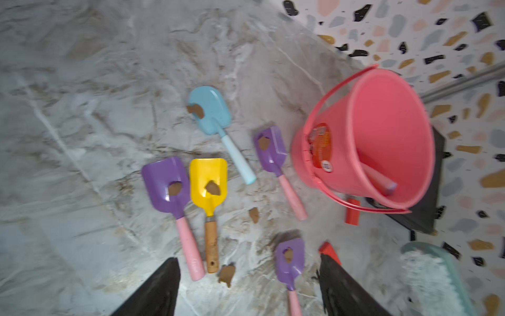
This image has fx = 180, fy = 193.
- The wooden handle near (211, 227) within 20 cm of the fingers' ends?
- no
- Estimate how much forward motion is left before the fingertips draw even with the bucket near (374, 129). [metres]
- roughly 0.311 m
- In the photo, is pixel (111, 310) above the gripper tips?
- no
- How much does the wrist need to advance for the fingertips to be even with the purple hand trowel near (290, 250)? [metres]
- roughly 0.196 m
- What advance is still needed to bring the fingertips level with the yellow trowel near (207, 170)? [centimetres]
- roughly 23.0 cm
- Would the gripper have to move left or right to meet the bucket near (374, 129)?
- right
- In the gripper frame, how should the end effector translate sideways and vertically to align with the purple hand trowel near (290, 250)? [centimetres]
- right 8.6 cm / down 23.4 cm
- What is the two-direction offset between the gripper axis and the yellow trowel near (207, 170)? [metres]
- left 0.078 m / down 0.072 m
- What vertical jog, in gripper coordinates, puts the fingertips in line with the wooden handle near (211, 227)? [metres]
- down 0.151 m
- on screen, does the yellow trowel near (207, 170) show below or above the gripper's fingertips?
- above
